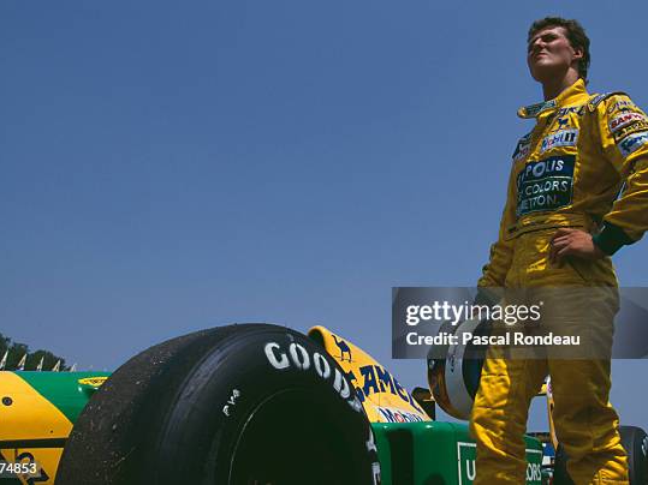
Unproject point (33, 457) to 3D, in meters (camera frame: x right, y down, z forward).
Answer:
(-1.00, 0.74, 2.45)

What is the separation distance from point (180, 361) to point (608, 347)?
4.45 feet

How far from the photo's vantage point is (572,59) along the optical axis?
8.87 ft

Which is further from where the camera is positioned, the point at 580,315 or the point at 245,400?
the point at 580,315

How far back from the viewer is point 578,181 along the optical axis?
7.96 ft

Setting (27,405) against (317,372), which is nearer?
(317,372)

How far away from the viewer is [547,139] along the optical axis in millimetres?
2553

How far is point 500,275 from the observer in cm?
264

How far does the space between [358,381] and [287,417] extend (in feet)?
4.80

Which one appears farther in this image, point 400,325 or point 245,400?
point 400,325

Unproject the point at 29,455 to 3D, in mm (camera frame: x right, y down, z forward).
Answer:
(-1014, 735, 2454)

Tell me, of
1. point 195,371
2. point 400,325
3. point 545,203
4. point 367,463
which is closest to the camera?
point 195,371

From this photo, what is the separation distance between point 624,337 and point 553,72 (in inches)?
42.7

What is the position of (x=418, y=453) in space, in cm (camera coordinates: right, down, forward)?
(34, 76, 258)

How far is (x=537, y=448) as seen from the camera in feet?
11.4

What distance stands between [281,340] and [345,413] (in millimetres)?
279

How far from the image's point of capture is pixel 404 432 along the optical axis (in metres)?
2.58

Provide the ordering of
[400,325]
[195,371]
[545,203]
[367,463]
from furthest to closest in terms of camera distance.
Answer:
1. [400,325]
2. [545,203]
3. [367,463]
4. [195,371]

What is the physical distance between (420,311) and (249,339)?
4.17 feet

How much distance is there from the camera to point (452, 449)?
2628 mm

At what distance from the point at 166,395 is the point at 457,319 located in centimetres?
148

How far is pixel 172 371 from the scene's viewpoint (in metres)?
1.65

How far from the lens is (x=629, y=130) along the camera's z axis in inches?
90.2
